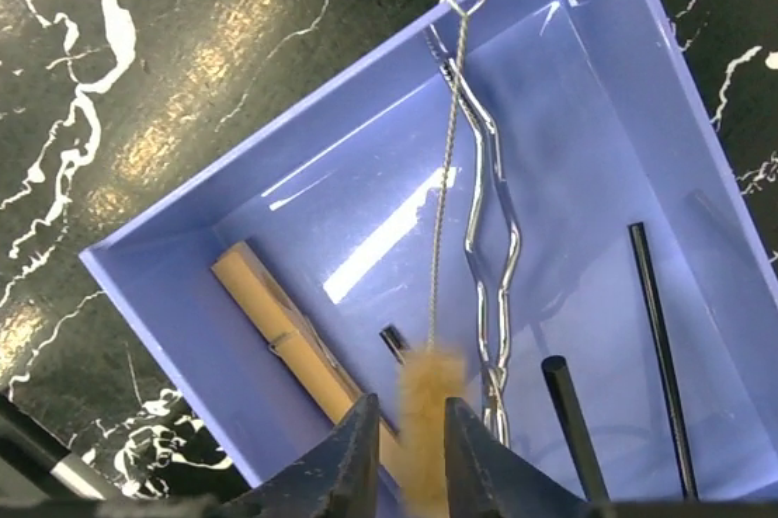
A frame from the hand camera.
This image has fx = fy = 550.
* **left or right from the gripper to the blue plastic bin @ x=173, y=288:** left
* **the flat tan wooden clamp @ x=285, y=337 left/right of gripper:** left
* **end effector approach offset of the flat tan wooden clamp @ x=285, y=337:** 5.8 centimeters
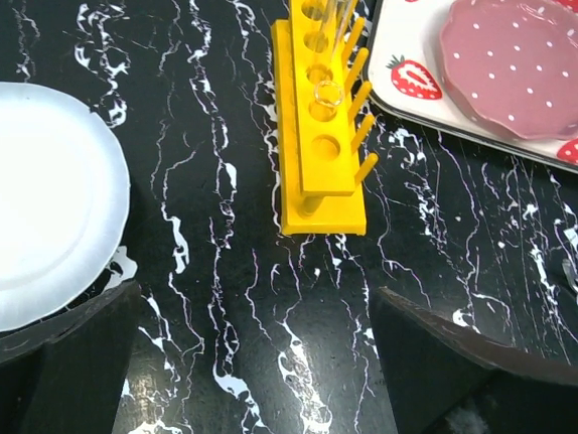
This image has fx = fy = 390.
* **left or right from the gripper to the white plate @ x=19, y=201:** left
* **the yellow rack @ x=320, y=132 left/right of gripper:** right
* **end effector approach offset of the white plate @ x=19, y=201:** 16.0 centimeters
